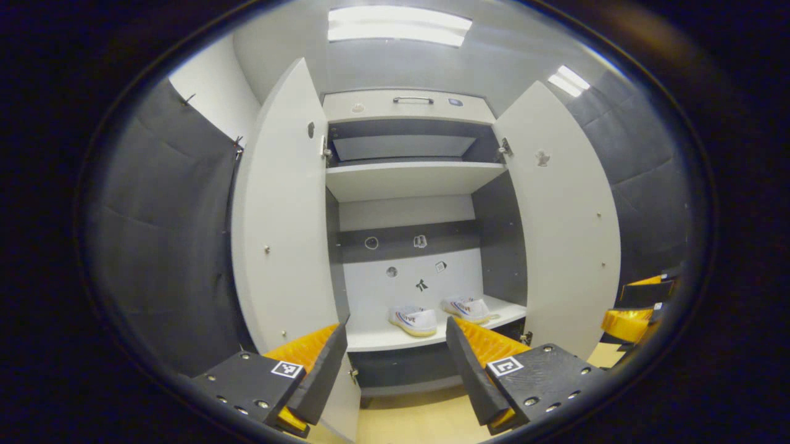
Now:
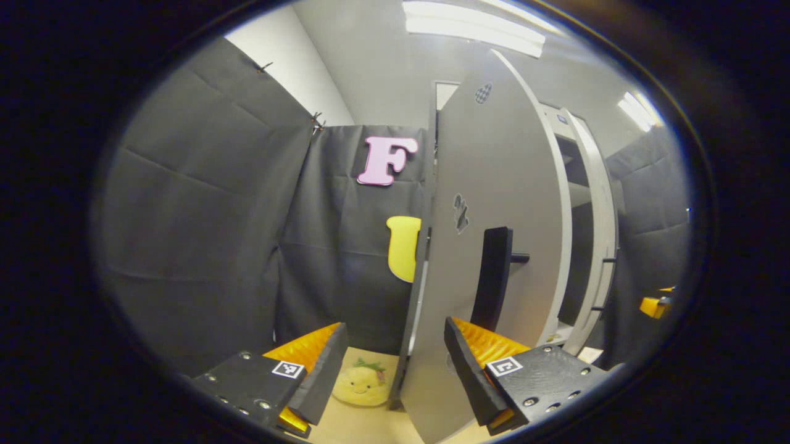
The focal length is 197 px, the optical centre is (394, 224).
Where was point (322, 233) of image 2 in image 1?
hidden
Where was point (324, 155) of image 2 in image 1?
hidden
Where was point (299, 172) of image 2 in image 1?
[226, 198]
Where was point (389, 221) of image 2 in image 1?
hidden
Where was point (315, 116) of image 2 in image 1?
[236, 140]
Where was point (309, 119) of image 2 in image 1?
[231, 145]
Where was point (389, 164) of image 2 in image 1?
hidden
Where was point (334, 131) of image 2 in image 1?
hidden
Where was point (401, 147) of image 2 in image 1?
hidden
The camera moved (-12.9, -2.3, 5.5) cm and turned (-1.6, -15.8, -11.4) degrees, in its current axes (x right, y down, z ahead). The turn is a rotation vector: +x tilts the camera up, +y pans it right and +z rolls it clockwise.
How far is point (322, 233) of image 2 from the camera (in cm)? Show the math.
In image 1: hidden, so can't triangulate
Estimated depth ≈ 99.9 cm
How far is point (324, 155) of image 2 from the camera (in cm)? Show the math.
In image 1: hidden, so can't triangulate
Estimated depth ≈ 114.7 cm
